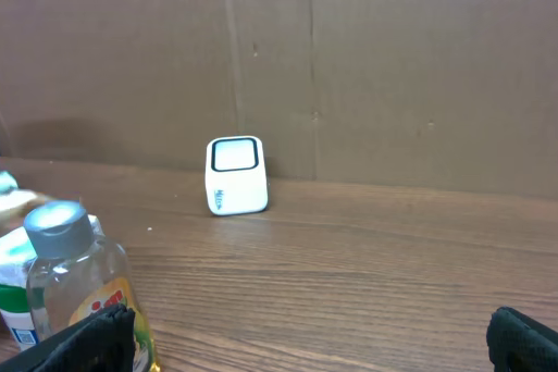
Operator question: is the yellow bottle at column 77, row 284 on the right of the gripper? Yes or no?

no

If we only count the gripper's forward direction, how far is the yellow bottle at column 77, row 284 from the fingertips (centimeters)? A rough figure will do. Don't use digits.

ten centimetres

